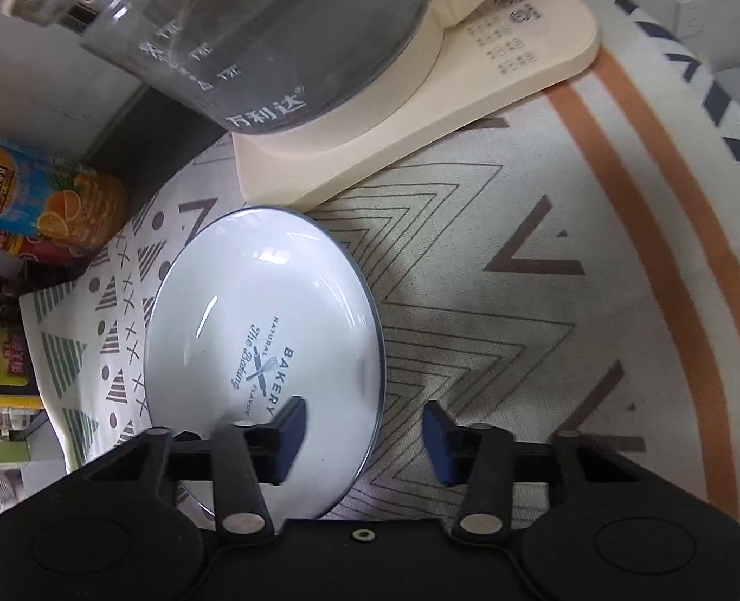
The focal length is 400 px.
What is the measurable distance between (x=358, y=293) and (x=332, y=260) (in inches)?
0.80

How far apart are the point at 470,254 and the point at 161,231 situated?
0.796 feet

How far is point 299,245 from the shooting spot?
19.9 centimetres

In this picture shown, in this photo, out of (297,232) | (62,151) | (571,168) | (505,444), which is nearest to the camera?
(505,444)

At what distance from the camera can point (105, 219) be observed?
31.5 centimetres

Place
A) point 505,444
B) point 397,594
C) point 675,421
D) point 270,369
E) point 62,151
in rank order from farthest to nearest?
point 62,151
point 270,369
point 675,421
point 505,444
point 397,594

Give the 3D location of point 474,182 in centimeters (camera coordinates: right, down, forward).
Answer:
(5.0, -5.7, 18.4)

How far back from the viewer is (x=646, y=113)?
0.483 ft

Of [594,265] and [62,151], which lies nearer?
[594,265]

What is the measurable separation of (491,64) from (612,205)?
86 mm

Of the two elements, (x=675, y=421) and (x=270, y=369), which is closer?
(x=675, y=421)

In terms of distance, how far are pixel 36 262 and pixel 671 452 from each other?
1.761 feet

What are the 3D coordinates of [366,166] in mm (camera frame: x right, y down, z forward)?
(-2, -66, 193)

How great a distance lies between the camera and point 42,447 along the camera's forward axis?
0.411 metres

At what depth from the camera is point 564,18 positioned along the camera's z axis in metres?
0.148

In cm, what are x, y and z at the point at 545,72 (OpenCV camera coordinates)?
(8.2, -10.7, 15.4)

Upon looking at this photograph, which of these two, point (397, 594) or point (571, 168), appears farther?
point (571, 168)

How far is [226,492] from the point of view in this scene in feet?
0.209

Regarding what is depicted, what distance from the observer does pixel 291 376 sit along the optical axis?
212mm

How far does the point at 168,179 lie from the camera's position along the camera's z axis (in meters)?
0.295

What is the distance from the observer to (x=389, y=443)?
0.184 m

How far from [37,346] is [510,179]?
1.447 ft

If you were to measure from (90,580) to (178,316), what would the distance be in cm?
22.0
